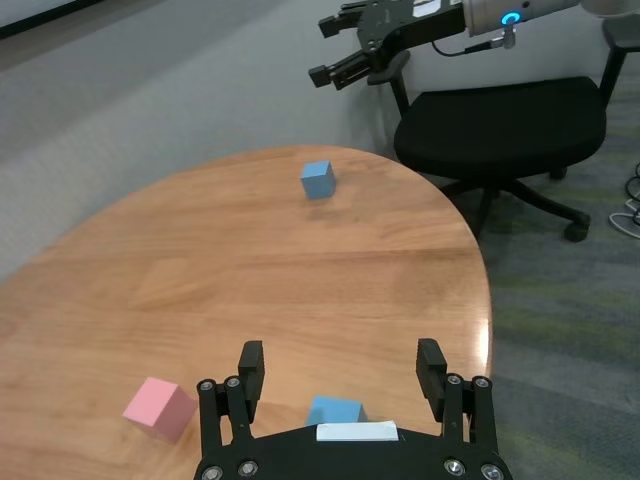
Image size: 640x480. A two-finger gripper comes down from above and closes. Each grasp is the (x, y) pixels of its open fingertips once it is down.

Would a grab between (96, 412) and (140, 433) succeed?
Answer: No

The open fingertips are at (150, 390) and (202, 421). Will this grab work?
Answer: Yes

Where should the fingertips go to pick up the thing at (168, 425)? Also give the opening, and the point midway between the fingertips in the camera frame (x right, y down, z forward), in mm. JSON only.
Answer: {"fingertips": [[157, 458], [200, 387]], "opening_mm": 52, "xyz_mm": [-96, 125, 276]}

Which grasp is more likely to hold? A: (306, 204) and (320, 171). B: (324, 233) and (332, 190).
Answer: A

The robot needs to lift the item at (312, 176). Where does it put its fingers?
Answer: [[300, 188], [342, 183]]

